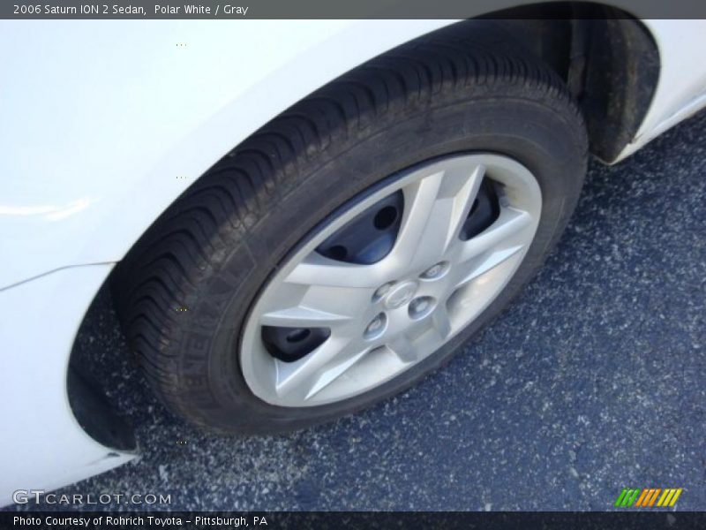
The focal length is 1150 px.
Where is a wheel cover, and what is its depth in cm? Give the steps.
Location: (393, 283)
Edge pixels: (252, 389), (533, 177)
Apparent size = sqrt((533 - 252)^2 + (389 - 177)^2) = 352 px
Actual size: about 40.9 cm
Distance from the camera = focal length * actual size / apparent size = 1150 * 40.9 / 352 = 133.6 cm
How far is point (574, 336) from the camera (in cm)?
156.8
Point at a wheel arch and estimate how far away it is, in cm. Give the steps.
Location: (575, 59)
Edge pixels: (72, 355), (646, 33)
Apparent size = sqrt((646 - 72)^2 + (355 - 33)^2) = 658 px
Actual size: about 79.4 cm
Distance from the camera = focal length * actual size / apparent size = 1150 * 79.4 / 658 = 138.8 cm
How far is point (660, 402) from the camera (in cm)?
151.7
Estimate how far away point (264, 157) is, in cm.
114.5
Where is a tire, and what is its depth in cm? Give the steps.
Location: (318, 185)
Edge pixels: (134, 348), (544, 65)
Apparent size = sqrt((544 - 134)^2 + (348 - 65)^2) = 498 px
Actual size: about 51.5 cm
Distance from the camera = focal length * actual size / apparent size = 1150 * 51.5 / 498 = 118.9 cm
